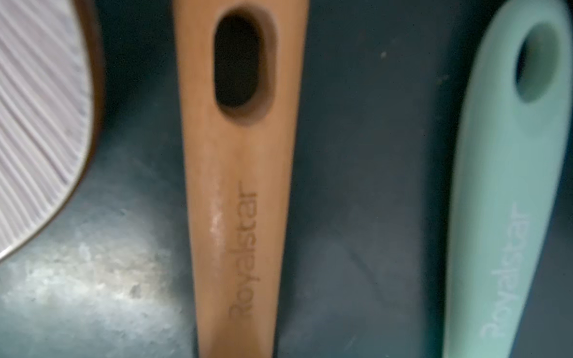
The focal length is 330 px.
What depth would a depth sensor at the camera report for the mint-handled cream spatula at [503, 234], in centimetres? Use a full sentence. The picture puts the mint-handled cream spatula at [503, 234] at a depth of 8.0 centimetres.
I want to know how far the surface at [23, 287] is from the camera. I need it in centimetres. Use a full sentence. The range from the camera to the surface at [23, 287] is 7.5 centimetres.
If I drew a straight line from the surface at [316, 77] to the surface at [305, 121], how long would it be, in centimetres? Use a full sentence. The actual distance between the surface at [316, 77] and the surface at [305, 121] is close to 0.9 centimetres.
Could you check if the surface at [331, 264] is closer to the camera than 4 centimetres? No
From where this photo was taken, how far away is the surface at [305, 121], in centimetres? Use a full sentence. Along the camera's viewing axis, the surface at [305, 121] is 7.4 centimetres out.
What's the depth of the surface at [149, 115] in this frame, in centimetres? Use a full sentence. In camera coordinates, the surface at [149, 115] has a depth of 6.7 centimetres.
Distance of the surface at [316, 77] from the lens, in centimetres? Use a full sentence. The depth of the surface at [316, 77] is 7.1 centimetres.
